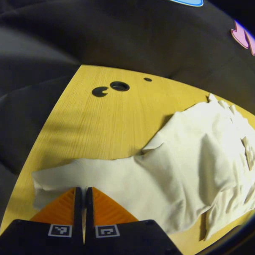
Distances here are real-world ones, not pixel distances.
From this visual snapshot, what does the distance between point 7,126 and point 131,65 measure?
50.5 cm

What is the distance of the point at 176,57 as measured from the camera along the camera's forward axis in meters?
0.377

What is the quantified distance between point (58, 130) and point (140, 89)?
25.9cm

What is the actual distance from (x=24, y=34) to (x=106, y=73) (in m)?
0.304

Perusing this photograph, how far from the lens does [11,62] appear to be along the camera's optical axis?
25.0 cm

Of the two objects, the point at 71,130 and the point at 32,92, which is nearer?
the point at 71,130

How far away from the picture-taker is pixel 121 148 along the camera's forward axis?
0.736 feet

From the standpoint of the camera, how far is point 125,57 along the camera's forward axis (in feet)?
1.297

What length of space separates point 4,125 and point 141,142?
447 millimetres

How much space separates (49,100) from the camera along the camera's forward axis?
1.351 feet

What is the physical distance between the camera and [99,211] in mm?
90

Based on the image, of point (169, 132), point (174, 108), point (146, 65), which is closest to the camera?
point (169, 132)

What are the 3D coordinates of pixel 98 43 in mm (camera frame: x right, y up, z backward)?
(-63, 290, -332)

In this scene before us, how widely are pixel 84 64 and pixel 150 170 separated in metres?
0.440

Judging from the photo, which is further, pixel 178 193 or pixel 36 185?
pixel 178 193

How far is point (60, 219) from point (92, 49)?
0.463 meters

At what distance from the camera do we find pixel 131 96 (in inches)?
13.45

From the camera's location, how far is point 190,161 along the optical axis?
233mm

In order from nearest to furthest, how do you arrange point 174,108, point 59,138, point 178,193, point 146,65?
point 178,193, point 59,138, point 174,108, point 146,65

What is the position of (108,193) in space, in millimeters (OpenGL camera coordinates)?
(-17, -94, -150)

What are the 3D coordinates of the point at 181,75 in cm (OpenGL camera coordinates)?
(21.9, 21.4, -45.5)

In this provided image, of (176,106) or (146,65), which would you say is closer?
(176,106)

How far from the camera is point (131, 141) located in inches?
9.42
